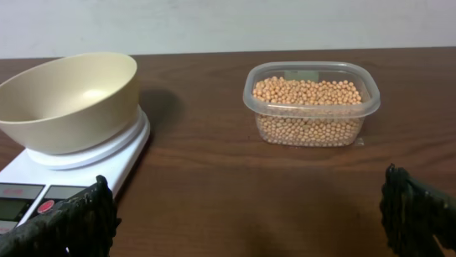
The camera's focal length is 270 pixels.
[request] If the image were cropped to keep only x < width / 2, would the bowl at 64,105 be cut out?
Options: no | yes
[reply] no
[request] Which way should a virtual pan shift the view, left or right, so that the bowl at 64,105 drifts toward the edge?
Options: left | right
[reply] right
